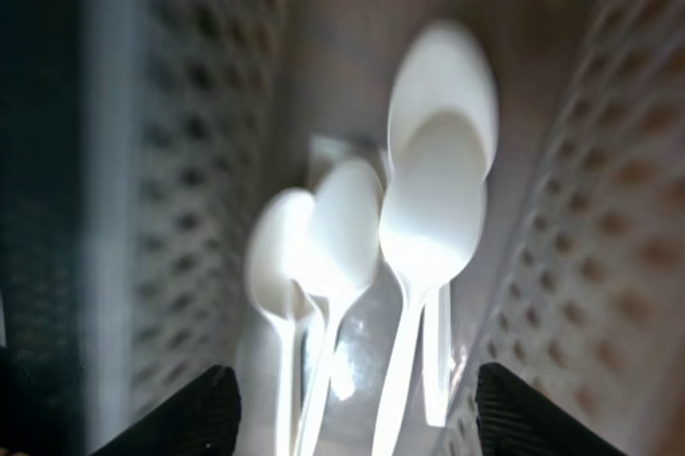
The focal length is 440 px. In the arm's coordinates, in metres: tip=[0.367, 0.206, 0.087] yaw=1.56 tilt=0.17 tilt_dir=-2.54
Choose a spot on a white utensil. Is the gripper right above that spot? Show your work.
White utensil: at (337, 272)
Going straight down, the gripper lands at: (370, 270)
Gap right in the picture: about -0.013 m
Gap up in the picture: about 0.000 m
Picture right, in the arm's axes = (cos(yaw), sin(yaw)) = (cos(1.56), sin(1.56)) = (0.011, 1.000)
Picture up, in the arm's axes = (-sin(yaw), cos(yaw)) = (-1.000, 0.011)
Move = gap right * picture right + gap up * picture up = -0.013 * (0.011, 1.000) + 0.000 * (-1.000, 0.011) = (0.000, -0.013) m
New position = tip + move = (0.367, 0.206) + (0.000, -0.013) = (0.367, 0.193) m
Distance to move = sqrt(0.000^2 + (-0.013)^2) = 0.013 m
Lined up (within 0.02 m)? 0.013 < 0.02, so yes
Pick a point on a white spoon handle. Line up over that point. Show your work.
White spoon handle: at (397, 382)
Going straight down, the gripper lands at: (370, 270)
Gap right in the picture: about 0.013 m
Gap up in the picture: about -0.063 m
Picture right, in the arm's axes = (cos(yaw), sin(yaw)) = (cos(1.56), sin(1.56)) = (0.011, 1.000)
Picture up, in the arm's axes = (-sin(yaw), cos(yaw)) = (-1.000, 0.011)
Move = gap right * picture right + gap up * picture up = 0.013 * (0.011, 1.000) + (-0.063) * (-1.000, 0.011) = (0.063, 0.012) m
New position = tip + move = (0.367, 0.206) + (0.063, 0.012) = (0.430, 0.218) m
Distance to move = sqrt(0.063^2 + 0.012^2) = 0.064 m
Lined up already (within 0.02 m)? 0.064 >= 0.02, so no
